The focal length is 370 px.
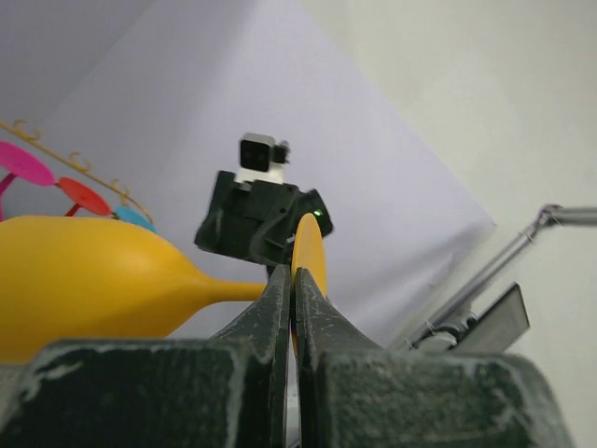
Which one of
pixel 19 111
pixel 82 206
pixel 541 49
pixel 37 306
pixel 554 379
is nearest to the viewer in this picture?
pixel 37 306

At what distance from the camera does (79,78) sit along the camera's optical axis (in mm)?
887

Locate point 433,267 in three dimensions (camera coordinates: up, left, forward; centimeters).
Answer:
(-10.7, -35.5, 95.2)

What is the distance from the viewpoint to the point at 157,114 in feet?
2.91

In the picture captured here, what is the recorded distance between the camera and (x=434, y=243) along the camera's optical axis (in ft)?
3.11

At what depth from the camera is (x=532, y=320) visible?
100.2 cm

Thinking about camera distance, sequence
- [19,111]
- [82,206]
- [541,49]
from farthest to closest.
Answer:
1. [541,49]
2. [19,111]
3. [82,206]

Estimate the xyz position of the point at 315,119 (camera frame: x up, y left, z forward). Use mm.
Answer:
(263, -45, 904)

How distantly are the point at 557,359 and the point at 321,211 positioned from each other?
0.94 meters

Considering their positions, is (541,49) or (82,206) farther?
(541,49)

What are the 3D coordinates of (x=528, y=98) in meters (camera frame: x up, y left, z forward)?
(0.334, -0.603, 0.943)

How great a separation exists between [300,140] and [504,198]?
559mm

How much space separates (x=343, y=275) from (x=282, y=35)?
2.002 feet

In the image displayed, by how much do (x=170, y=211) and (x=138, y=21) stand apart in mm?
465

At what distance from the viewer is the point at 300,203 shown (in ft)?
1.64

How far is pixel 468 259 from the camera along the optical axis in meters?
0.96

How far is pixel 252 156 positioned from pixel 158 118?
0.54 m

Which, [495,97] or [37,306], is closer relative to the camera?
[37,306]

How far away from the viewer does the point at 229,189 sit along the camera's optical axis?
0.44 metres

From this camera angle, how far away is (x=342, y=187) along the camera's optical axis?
0.92 meters

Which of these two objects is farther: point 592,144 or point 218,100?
point 592,144

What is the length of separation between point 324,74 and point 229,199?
59.4 cm

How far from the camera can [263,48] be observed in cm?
88.6
